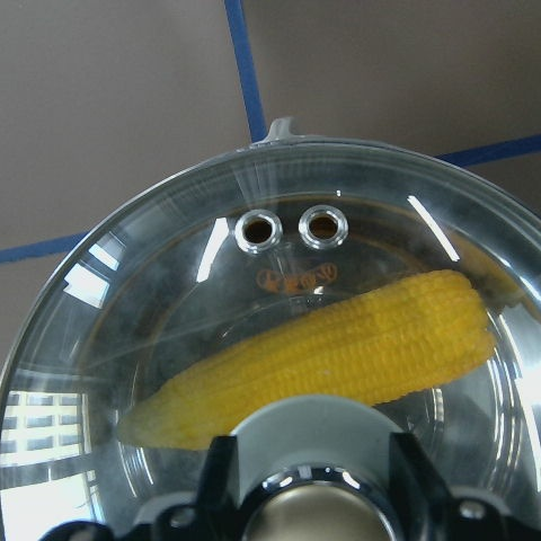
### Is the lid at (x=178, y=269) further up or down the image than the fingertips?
Up.

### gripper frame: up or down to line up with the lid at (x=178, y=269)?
Up.

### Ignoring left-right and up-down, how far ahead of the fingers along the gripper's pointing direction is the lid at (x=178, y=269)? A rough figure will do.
3 inches.

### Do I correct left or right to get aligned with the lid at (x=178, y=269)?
Left.

